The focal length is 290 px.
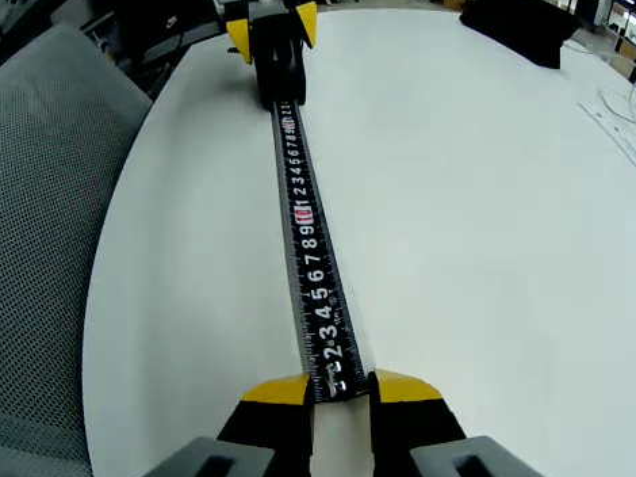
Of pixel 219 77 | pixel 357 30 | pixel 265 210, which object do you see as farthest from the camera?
pixel 357 30

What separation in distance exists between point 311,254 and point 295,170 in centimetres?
6.7

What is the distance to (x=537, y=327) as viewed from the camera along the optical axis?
121 mm

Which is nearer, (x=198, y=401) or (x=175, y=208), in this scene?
(x=198, y=401)

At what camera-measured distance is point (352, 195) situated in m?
0.184

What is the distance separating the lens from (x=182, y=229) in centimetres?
18.6

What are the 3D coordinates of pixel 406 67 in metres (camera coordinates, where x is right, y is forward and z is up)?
(0.103, 0.288, 0.205)

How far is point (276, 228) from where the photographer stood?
17.7 cm

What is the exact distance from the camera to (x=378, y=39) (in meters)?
0.349

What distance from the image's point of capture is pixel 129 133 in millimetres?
296

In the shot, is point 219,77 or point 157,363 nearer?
point 157,363

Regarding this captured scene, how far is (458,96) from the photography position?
0.804 feet

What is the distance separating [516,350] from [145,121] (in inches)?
16.62

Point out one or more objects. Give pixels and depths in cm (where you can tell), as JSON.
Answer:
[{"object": "blade", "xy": [302, 232], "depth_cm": 16.2}, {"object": "grey mesh chair", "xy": [11, 232]}]

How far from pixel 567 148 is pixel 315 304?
0.283 m

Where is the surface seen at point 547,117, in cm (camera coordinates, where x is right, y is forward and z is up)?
(25.4, 22.4, 13.7)

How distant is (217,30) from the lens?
789mm
